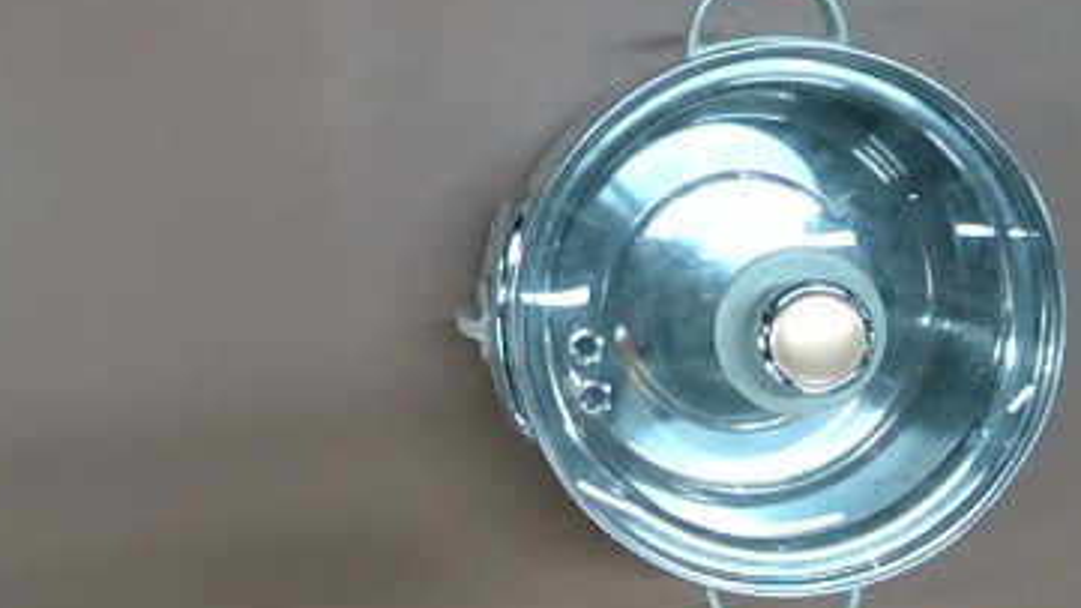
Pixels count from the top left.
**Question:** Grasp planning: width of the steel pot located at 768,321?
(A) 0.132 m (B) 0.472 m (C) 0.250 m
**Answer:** (C)

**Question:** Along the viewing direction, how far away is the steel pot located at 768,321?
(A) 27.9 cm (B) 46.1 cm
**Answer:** (B)

